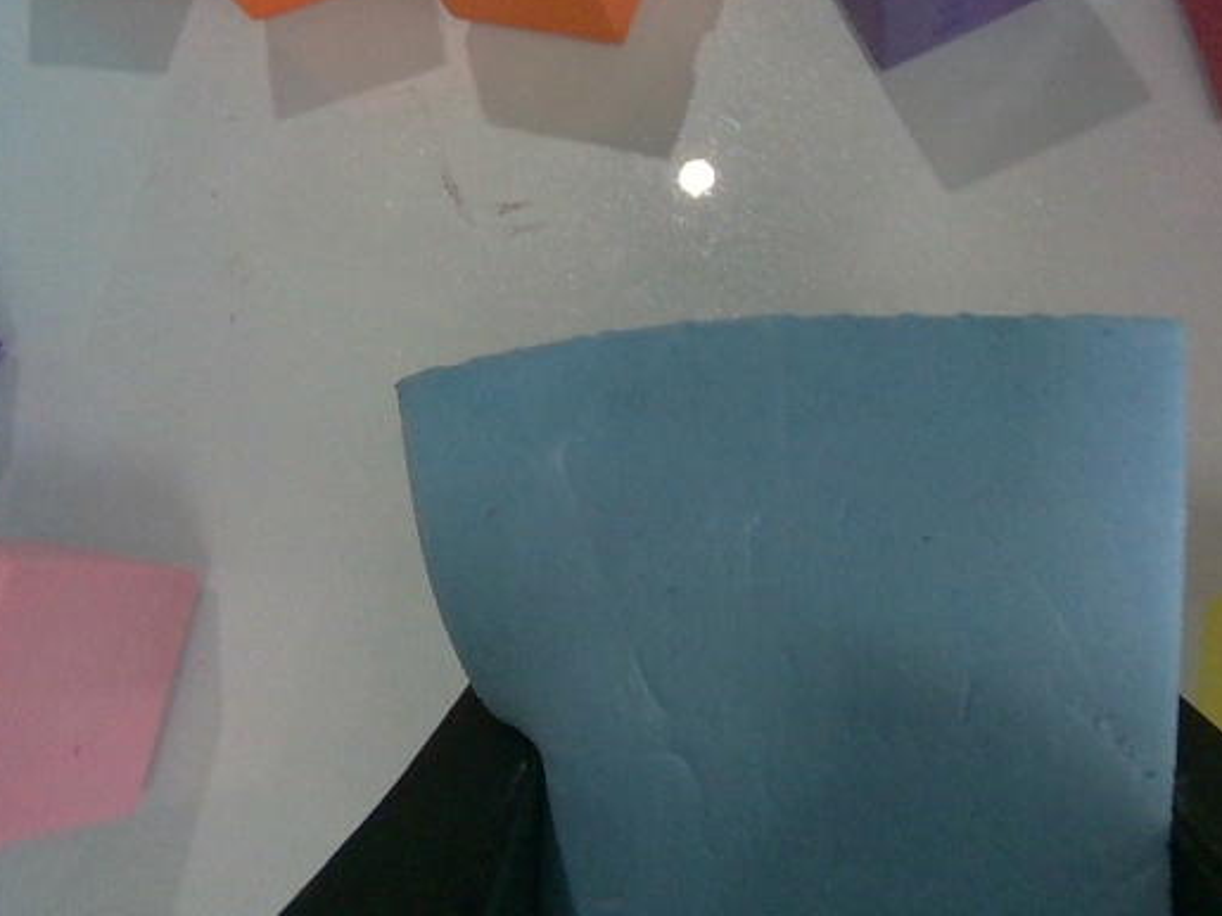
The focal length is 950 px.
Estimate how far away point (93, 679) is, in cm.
23.1
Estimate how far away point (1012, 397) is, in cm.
6.5
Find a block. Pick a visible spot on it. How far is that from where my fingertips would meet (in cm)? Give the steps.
Where the fingertips would meet: at (742, 570), depth: about 10.0 cm
Block: at (817, 594), depth: about 6.7 cm
Forward = object depth - fingertip depth = 6.7 - 10.0 = -3.3 cm
Right of the fingertips: about 0.3 cm
Down from the fingertips: about -0.6 cm
Total distance = sqrt(forward^2 + right^2 + down^2) = sqrt((-3.3)^2 + 0.3^2 + (-0.6)^2) = 3.4 cm
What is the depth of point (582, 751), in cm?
7.1
